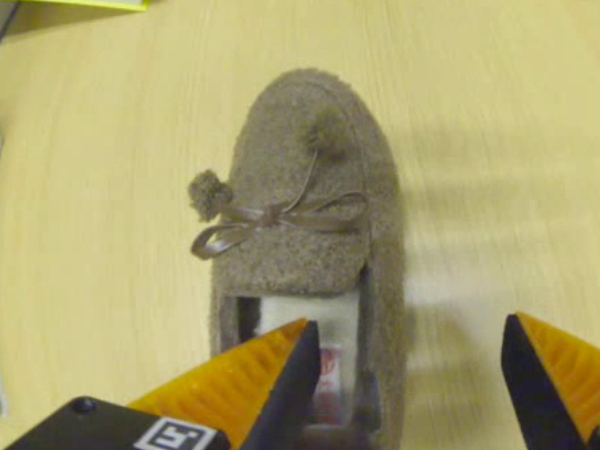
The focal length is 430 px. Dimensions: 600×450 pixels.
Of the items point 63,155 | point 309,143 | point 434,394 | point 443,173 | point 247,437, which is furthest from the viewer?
point 63,155

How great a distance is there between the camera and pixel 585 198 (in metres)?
0.228

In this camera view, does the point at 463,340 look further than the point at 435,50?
No

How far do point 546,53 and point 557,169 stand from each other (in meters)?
0.114

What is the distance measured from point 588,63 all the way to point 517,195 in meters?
0.149

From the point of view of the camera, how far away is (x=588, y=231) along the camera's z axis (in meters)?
0.222

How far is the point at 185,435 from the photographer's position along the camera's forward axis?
0.083 metres

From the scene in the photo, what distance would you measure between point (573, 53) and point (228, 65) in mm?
265

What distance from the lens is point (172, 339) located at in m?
0.241

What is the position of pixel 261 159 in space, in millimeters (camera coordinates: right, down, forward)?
(-17, -32, 185)

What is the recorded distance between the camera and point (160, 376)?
0.236 m

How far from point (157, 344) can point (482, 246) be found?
0.202m

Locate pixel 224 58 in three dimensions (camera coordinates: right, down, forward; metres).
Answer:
(-0.059, -0.132, 0.287)

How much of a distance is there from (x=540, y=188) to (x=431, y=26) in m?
0.161

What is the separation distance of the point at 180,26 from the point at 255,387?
1.004ft

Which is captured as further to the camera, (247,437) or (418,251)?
(418,251)

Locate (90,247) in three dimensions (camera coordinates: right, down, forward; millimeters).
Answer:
(-139, 23, 260)

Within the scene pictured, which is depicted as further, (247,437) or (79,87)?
(79,87)

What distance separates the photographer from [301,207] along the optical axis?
172 millimetres

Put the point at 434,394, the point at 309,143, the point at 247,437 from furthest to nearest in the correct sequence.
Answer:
the point at 434,394, the point at 309,143, the point at 247,437

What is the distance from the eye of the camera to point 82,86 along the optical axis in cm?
29.9

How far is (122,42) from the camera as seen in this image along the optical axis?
0.306 meters

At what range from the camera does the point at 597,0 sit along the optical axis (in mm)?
268
